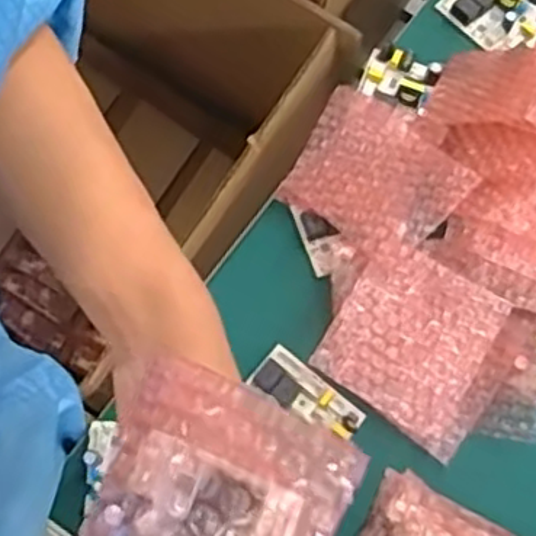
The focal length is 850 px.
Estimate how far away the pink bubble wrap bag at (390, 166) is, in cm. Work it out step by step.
Edges: (329, 97), (469, 194)
Physical size ≈ 13.0 cm
Apparent size = √((469 - 329)² + (194 - 97)²) = 170 px
Depth = focal length · physical size / apparent size = 850 · 13.0 / 170 = 65.0 cm
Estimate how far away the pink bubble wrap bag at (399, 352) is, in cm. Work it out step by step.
Edges: (332, 317), (482, 404)
Physical size ≈ 12.3 cm
Apparent size = √((482 - 332)² + (404 - 317)²) = 173 px
Depth = focal length · physical size / apparent size = 850 · 12.3 / 173 = 60.4 cm
